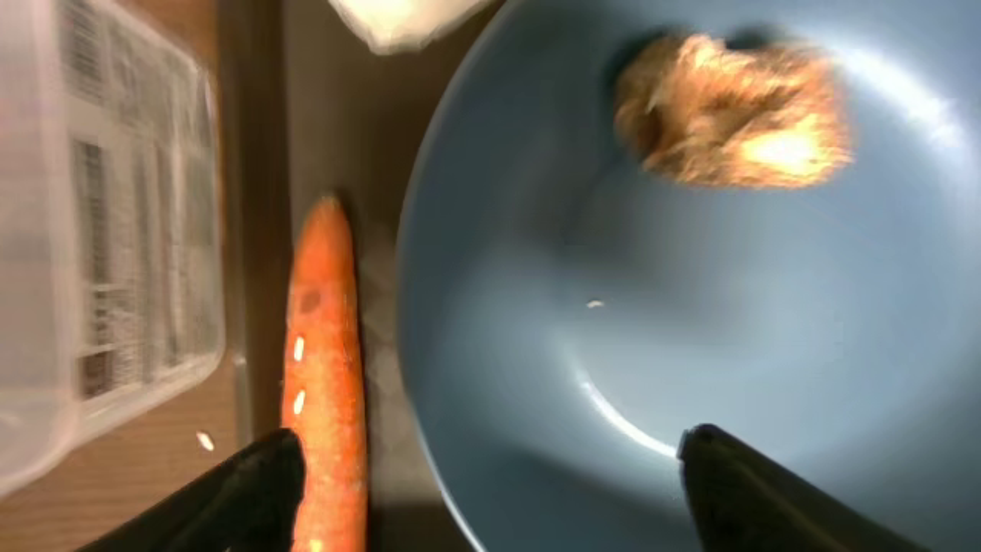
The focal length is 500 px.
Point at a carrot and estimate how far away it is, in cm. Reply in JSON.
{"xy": [325, 384], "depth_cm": 14.3}
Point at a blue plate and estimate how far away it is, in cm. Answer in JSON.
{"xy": [632, 307], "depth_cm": 16.2}
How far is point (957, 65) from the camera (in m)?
0.137
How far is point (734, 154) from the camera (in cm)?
13.5
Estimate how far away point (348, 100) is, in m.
0.159
